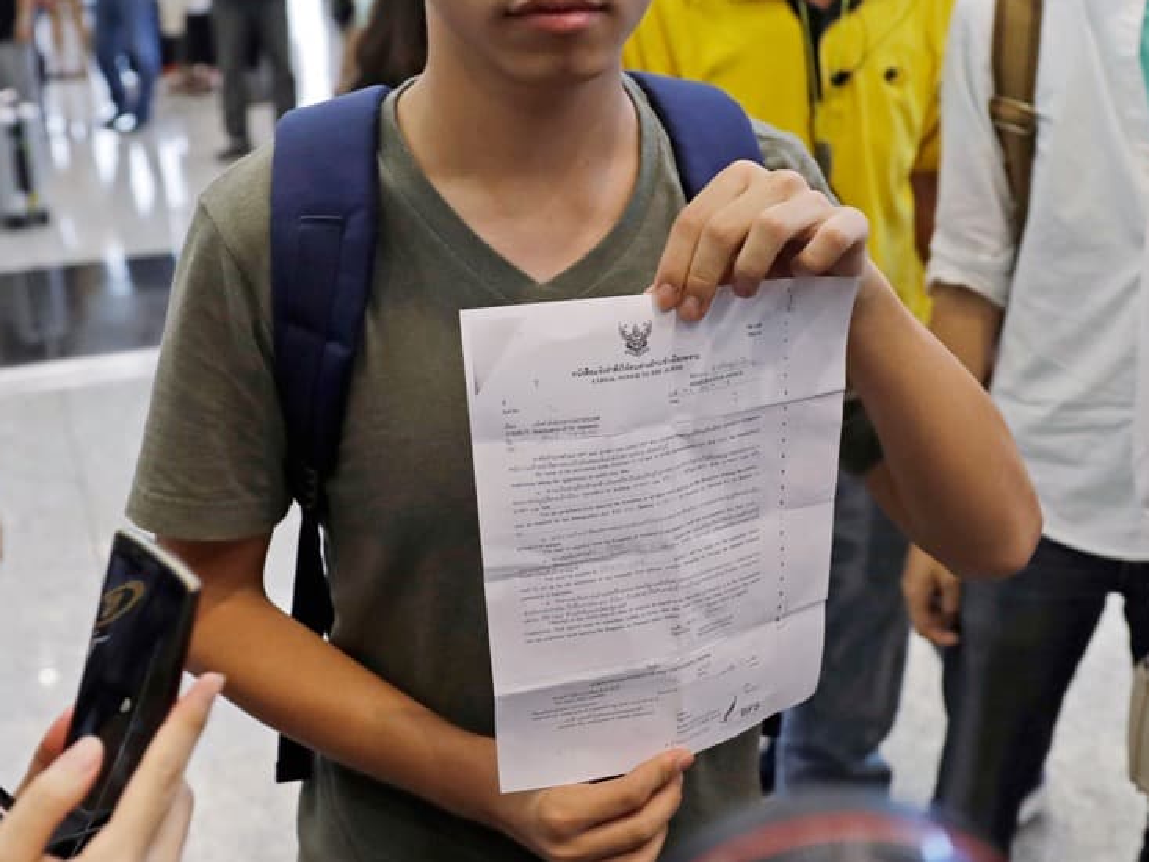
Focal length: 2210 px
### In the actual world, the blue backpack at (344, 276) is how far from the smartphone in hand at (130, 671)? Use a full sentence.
The straight-line distance between the blue backpack at (344, 276) and the smartphone in hand at (130, 671) is 26.4 centimeters.

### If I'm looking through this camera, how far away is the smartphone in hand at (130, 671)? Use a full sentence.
The camera sees the smartphone in hand at (130, 671) at a depth of 90.6 centimeters.

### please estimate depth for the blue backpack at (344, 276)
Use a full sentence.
Seen from the camera, the blue backpack at (344, 276) lies at a depth of 110.7 centimeters.

